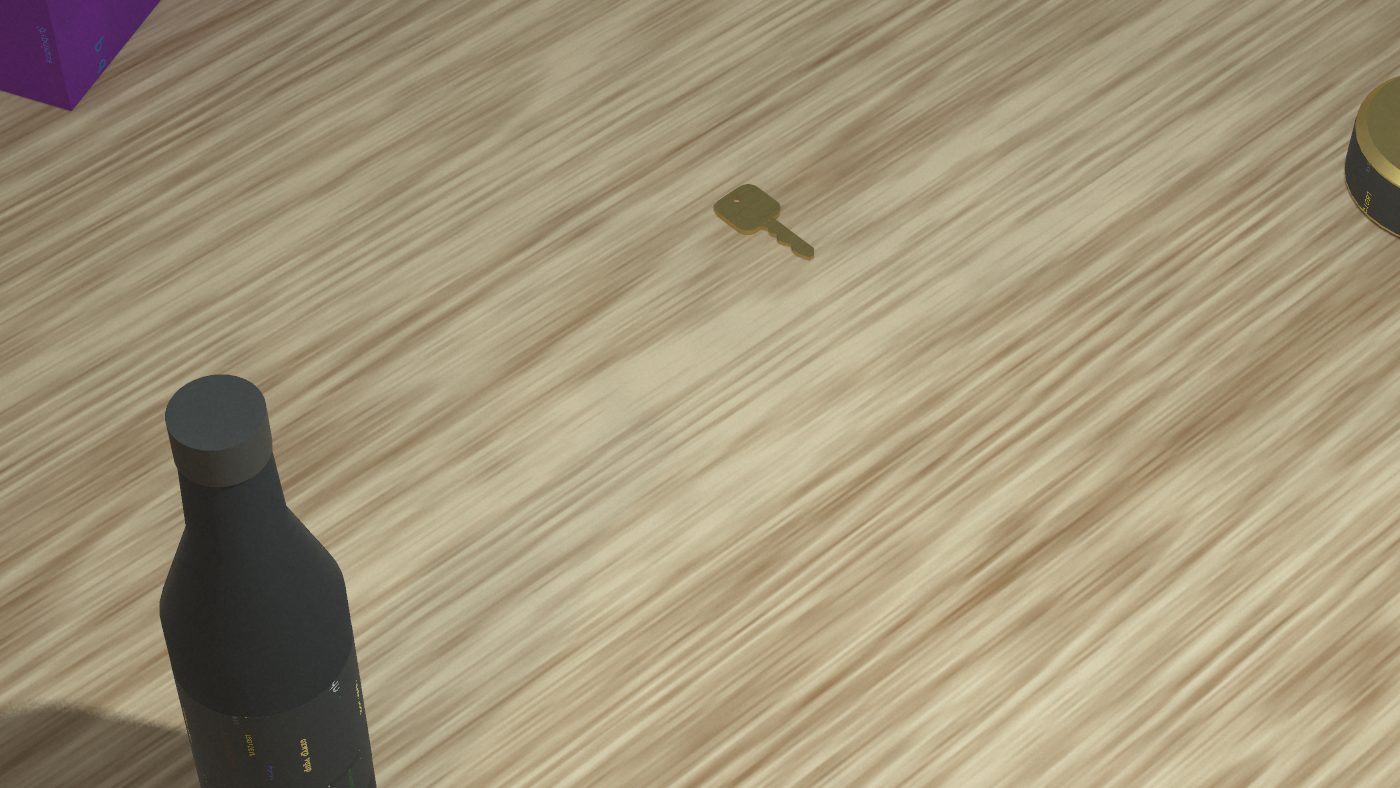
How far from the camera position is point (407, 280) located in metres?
1.167

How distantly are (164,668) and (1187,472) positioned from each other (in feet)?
1.345

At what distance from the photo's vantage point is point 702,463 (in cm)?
110.1

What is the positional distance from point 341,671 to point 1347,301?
49.2 cm

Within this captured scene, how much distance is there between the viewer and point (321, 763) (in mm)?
913

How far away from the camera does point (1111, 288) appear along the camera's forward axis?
3.825ft

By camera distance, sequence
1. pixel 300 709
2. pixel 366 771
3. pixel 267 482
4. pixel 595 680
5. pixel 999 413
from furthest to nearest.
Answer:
pixel 999 413 > pixel 595 680 > pixel 366 771 > pixel 300 709 > pixel 267 482

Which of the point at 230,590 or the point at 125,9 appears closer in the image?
the point at 230,590

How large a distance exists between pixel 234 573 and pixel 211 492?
3.7cm

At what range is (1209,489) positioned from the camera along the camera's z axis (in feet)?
3.588

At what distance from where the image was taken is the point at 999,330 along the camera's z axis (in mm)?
1150

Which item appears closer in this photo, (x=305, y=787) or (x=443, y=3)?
(x=305, y=787)

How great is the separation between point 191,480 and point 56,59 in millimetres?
451

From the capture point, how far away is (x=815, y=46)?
126.6 cm

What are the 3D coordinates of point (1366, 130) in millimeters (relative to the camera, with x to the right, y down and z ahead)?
(288, -114, 1181)

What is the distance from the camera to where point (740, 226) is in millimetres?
1185

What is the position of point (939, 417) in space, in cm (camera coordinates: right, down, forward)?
(9.8, 1.0, 111.8)
